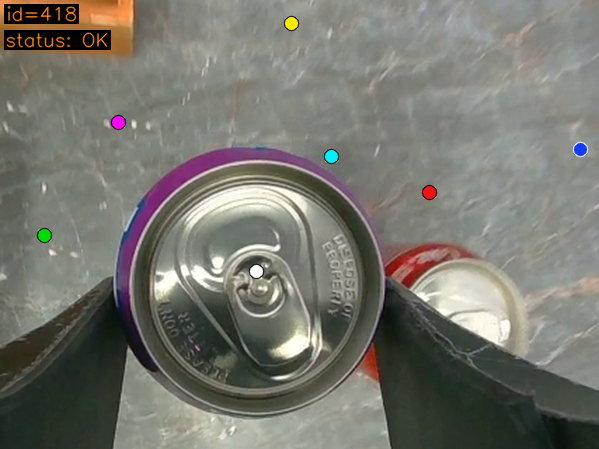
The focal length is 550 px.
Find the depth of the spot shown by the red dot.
328 millimeters

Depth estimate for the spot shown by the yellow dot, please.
305 millimeters

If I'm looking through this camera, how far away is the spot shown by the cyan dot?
310 millimeters

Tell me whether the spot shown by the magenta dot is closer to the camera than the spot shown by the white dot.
no

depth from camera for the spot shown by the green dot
264 millimeters

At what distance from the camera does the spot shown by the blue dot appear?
360 millimeters

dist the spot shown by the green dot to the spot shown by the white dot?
188 millimeters

